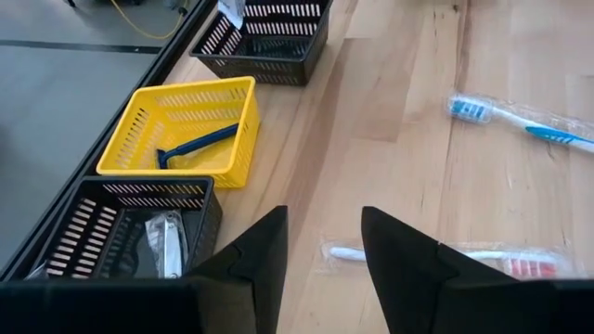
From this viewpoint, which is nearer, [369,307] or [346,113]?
[369,307]

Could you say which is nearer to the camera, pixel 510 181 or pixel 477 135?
pixel 510 181

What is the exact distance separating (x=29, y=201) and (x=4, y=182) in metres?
0.315

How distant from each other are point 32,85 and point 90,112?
2.626 feet

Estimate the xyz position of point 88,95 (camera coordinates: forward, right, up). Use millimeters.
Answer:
(2011, -1425, 507)

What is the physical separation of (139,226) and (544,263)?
35.7 centimetres

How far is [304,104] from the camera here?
1.143ft

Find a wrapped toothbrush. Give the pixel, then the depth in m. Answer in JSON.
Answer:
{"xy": [531, 266], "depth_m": 0.210}

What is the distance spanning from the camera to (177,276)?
0.866ft

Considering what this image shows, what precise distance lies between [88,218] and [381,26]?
1.318 feet

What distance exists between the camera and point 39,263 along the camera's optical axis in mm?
261

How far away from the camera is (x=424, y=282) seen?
0.207ft

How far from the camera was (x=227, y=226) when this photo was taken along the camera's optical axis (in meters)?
0.294

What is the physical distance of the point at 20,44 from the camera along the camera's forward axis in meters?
2.636

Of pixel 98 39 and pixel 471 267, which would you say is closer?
pixel 471 267

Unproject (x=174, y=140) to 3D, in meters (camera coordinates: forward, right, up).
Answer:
(0.371, -0.155, 0.037)

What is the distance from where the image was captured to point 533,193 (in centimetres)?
24.1

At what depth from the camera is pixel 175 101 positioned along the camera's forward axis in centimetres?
34.9
